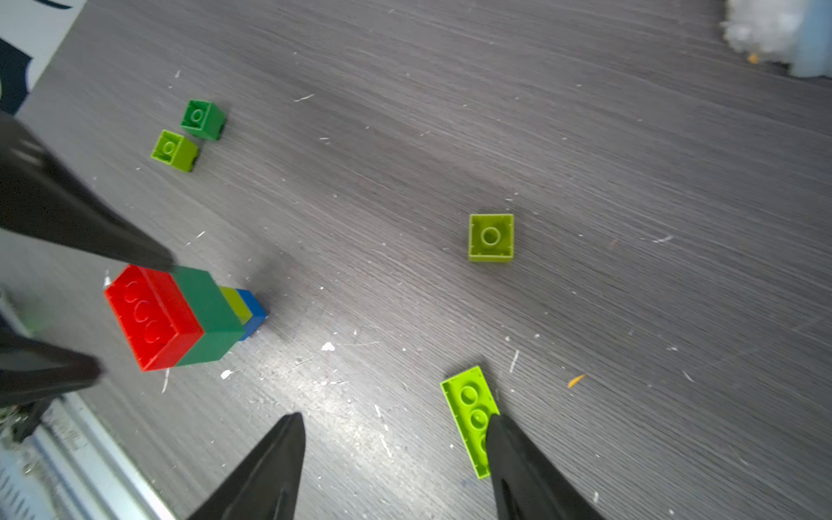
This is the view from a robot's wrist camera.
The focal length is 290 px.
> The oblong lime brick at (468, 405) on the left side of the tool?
nope
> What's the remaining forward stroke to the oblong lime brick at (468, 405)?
3.3 in
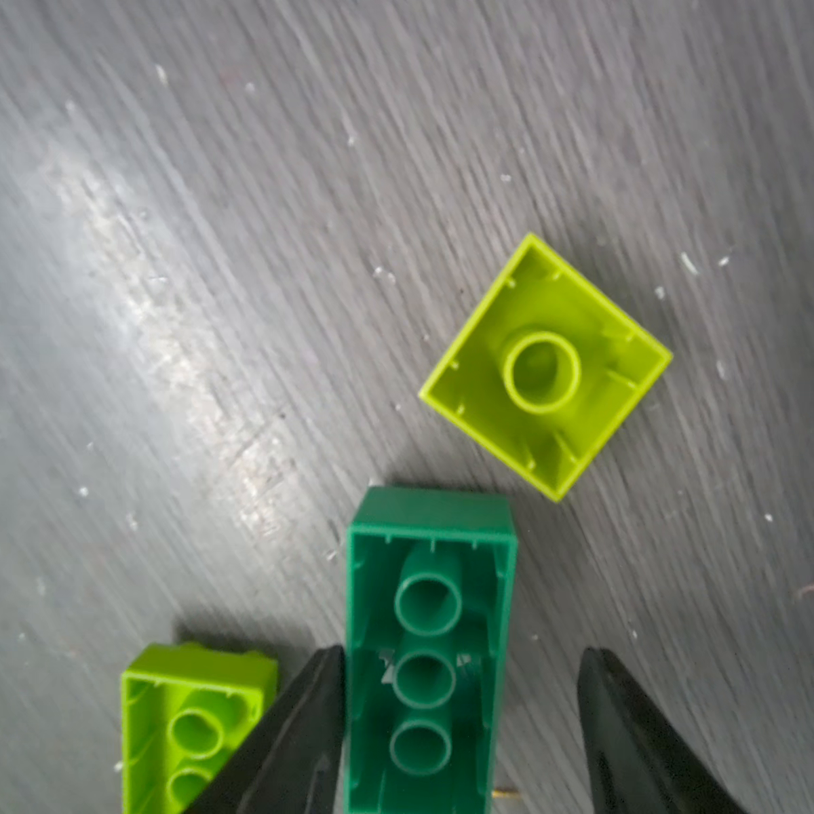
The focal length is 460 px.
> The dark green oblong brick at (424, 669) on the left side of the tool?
yep
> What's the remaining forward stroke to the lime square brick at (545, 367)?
0.8 in
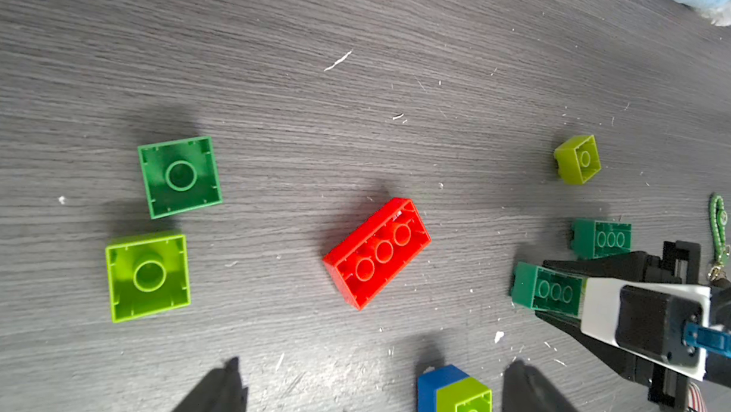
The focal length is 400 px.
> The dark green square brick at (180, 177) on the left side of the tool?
yep
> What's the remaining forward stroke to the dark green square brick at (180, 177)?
4.2 in
